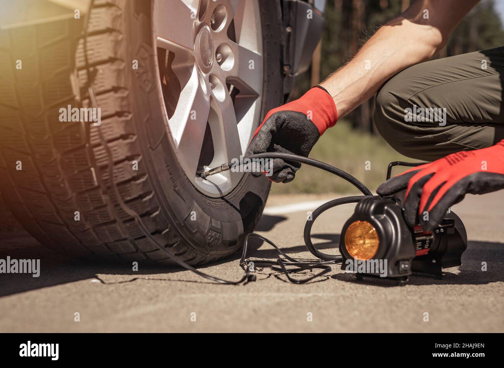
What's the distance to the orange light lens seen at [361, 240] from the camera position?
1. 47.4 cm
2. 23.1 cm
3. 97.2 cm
3.

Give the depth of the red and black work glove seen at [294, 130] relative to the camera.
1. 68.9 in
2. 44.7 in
2.

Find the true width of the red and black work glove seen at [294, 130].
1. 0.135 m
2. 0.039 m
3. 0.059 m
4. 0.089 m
4.

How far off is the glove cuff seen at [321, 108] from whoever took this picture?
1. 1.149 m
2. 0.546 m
1.

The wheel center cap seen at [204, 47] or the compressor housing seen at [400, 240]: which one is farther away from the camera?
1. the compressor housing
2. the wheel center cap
2.

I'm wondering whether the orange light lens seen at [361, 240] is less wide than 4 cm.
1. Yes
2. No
2.

